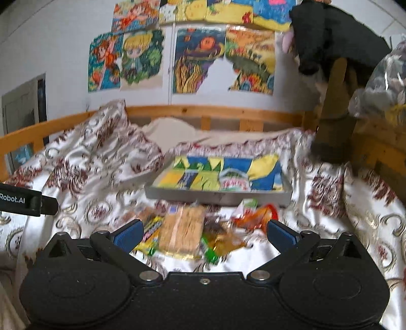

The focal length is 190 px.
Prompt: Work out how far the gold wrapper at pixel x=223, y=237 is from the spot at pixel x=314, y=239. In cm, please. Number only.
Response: 27.8

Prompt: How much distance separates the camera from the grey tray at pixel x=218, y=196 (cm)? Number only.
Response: 42.8

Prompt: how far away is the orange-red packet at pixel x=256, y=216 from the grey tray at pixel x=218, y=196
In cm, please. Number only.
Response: 11.2

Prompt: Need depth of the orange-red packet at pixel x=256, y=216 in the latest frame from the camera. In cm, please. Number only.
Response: 34.3

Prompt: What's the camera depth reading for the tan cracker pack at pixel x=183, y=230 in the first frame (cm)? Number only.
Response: 32.9

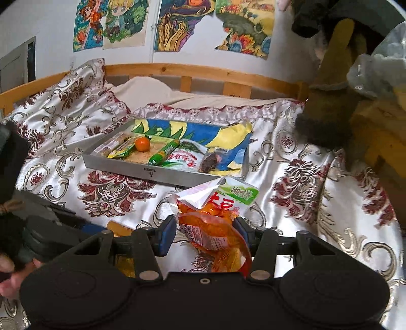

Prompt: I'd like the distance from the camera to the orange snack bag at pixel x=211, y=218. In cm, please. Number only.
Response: 13.3

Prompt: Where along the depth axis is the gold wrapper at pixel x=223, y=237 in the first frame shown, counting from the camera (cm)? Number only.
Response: 34.2

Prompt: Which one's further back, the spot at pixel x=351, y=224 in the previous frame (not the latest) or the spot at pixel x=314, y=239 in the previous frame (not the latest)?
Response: spot at pixel x=351, y=224 in the previous frame (not the latest)

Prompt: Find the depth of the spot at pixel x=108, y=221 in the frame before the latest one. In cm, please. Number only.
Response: 34.9

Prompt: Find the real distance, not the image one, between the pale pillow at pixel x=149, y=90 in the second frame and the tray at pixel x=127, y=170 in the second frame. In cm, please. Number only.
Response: 50.3

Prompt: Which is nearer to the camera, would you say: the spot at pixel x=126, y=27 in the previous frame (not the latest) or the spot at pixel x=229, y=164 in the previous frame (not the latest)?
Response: spot at pixel x=229, y=164 in the previous frame (not the latest)

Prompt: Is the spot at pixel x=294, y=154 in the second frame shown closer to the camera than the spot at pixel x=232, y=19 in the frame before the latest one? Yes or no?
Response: yes

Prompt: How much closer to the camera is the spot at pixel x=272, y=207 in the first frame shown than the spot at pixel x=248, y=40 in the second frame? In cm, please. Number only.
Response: 34.5

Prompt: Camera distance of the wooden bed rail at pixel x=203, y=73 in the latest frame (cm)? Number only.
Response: 73.8

